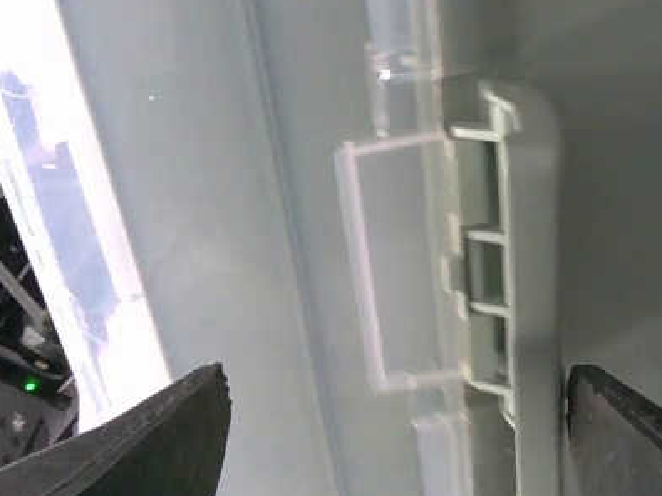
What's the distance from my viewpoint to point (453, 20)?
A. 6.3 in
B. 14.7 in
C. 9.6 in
A
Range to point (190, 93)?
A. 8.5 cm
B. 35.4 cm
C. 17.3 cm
C
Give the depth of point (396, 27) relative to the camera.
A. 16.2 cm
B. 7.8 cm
A
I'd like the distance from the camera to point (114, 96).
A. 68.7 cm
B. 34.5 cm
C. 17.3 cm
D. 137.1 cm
C
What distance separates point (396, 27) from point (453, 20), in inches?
0.5 in
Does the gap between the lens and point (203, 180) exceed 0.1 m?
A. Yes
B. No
A
